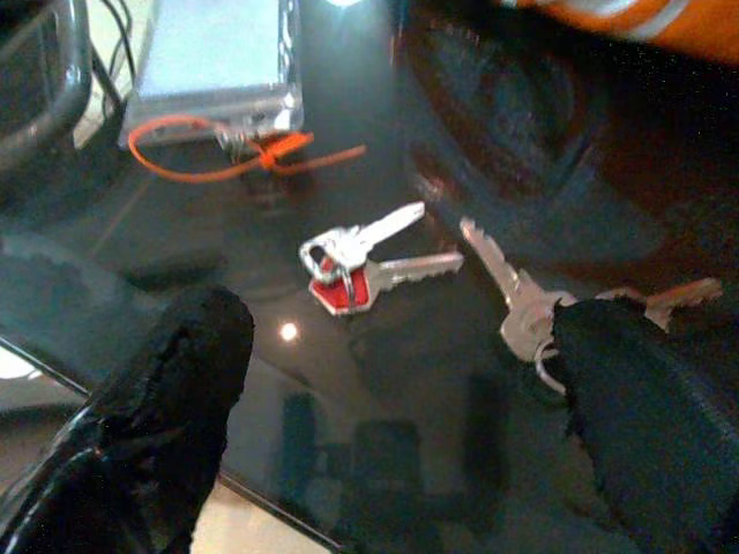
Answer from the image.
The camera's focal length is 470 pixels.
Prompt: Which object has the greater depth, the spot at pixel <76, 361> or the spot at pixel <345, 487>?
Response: spot at pixel <76, 361>

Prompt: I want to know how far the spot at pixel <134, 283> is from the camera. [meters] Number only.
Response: 0.171

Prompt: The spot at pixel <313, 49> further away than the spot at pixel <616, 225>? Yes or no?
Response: Yes.

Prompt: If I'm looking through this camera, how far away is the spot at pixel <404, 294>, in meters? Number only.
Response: 0.159

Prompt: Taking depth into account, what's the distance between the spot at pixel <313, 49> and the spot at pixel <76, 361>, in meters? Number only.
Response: 0.156

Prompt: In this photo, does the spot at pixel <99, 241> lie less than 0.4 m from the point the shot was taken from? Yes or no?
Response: Yes.

